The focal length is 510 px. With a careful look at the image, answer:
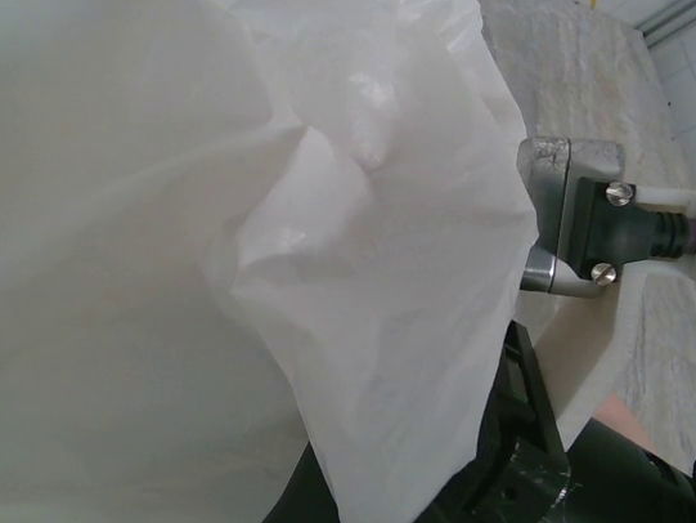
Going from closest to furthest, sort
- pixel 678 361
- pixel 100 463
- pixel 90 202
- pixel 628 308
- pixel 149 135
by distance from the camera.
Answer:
pixel 628 308 < pixel 100 463 < pixel 90 202 < pixel 149 135 < pixel 678 361

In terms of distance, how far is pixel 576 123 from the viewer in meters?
0.507

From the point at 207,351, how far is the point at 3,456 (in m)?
0.089

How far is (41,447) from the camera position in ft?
0.657

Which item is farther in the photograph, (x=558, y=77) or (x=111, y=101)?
(x=558, y=77)

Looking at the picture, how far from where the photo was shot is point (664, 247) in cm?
11.8

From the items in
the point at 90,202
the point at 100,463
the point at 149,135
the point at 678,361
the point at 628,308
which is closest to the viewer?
the point at 628,308

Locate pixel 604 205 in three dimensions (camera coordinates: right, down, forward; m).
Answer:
(0.061, -0.013, 0.118)

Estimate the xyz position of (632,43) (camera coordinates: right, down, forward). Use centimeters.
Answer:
(37.2, -28.5, 64.6)

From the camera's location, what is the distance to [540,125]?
0.468 meters

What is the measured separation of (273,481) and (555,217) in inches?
7.57

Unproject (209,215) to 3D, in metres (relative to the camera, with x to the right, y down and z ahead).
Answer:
(-0.072, -0.024, 0.260)

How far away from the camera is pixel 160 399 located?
0.752 feet

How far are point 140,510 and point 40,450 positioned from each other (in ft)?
0.157

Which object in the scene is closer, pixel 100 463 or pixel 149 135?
pixel 100 463

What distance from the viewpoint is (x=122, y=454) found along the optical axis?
0.709 feet

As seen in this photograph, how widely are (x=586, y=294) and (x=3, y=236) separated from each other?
225 mm

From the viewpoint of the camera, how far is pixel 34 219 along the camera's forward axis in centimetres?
22.0

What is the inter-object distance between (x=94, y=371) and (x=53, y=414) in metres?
0.022

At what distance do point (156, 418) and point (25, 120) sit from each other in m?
0.149

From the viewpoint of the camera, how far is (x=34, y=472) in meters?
0.197

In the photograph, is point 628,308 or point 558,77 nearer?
point 628,308

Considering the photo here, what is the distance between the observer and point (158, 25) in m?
0.276
